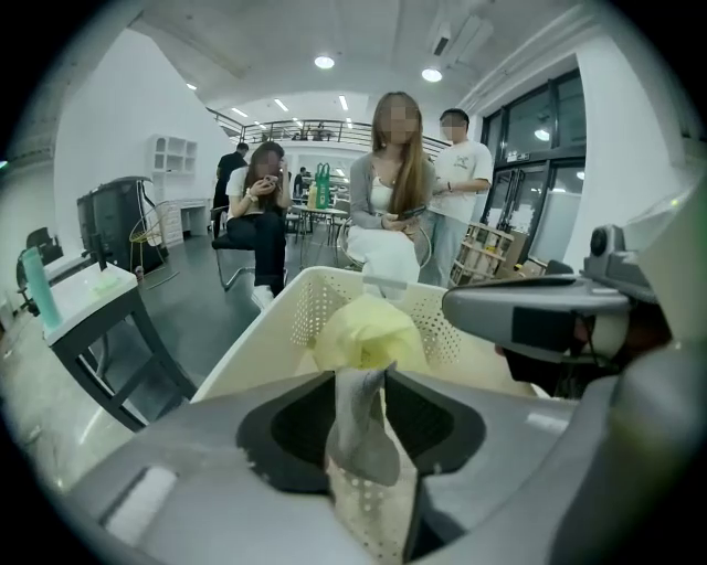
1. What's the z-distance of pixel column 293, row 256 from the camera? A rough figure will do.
The range from the camera to pixel column 293, row 256 is 2.1 meters.
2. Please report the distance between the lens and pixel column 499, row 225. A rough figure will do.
The distance between the lens and pixel column 499, row 225 is 2.8 meters.
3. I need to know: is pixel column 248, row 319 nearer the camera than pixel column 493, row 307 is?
no
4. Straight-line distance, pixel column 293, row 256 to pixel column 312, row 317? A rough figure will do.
From pixel column 293, row 256 to pixel column 312, row 317 it is 2.1 meters.
